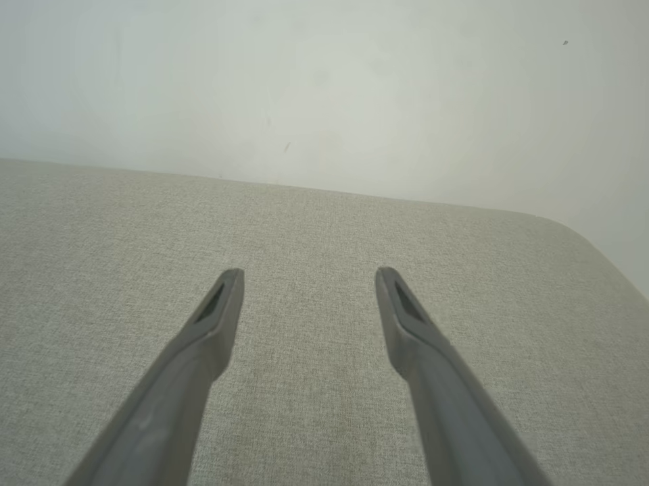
Prompt: What's the range from the camera to pixel (232, 69)?
Response: 48.6 cm

Prompt: Next, the distance between pixel (423, 84) and pixel (199, 130).
Response: 36.0 cm

Prompt: Given pixel (160, 48) and pixel (29, 460), return the one closer to the camera.
Response: pixel (29, 460)

Prompt: Can you tell how far pixel (199, 130) is from the camera?
Response: 54.0 cm

Prompt: How distant is pixel (29, 460) from pixel (160, 48)?
Response: 51.5 cm

Prompt: For this image, determine the depth of pixel (370, 335).
Response: 23.7 cm

Prompt: How far into the scene is pixel (282, 125), counting from the camera?
Response: 53.1 cm

Prompt: What's the distance from my viewpoint to pixel (423, 84)?
Response: 48.7 cm

